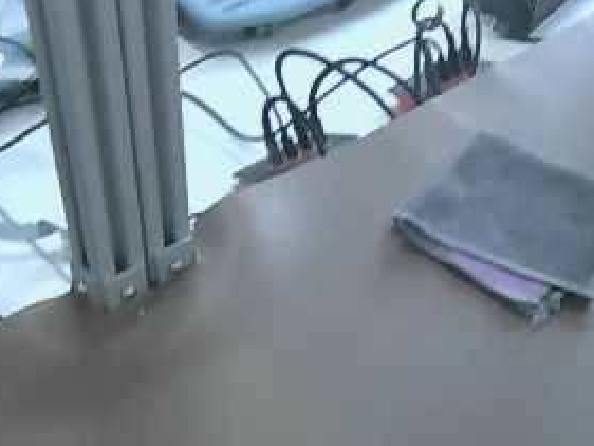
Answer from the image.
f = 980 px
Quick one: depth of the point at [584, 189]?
66.0 centimeters.
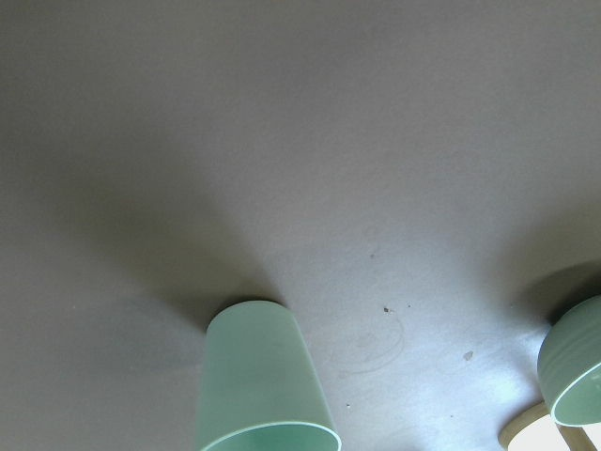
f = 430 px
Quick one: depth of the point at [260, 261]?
24.6 centimeters.
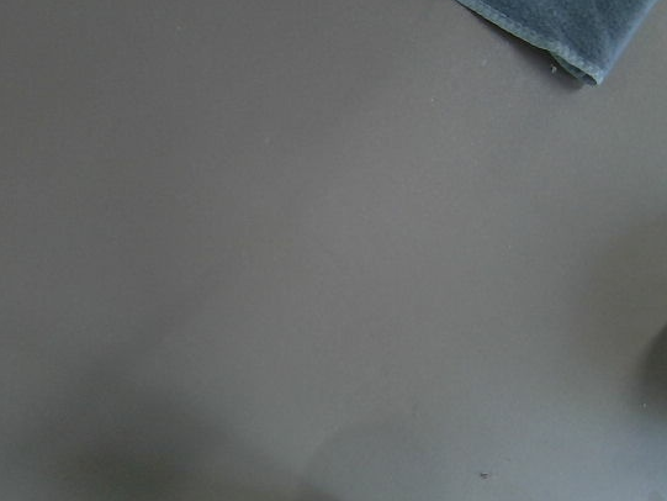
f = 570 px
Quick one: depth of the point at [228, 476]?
29.7 centimeters.
